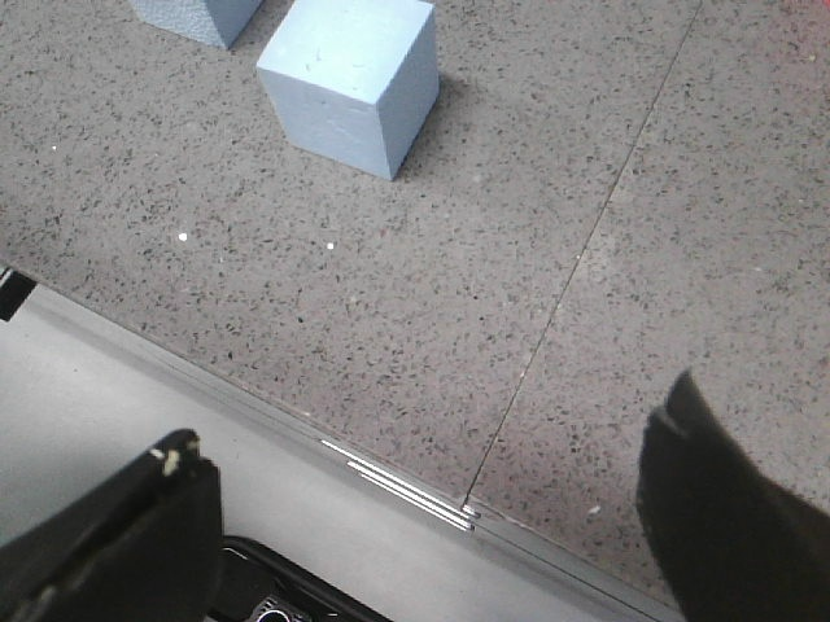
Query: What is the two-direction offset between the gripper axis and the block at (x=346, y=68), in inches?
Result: It's 1.2 inches left and 2.6 inches up in the gripper's frame.
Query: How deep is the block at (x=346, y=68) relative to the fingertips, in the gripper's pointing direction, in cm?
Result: About 19.1 centimeters, forward only.
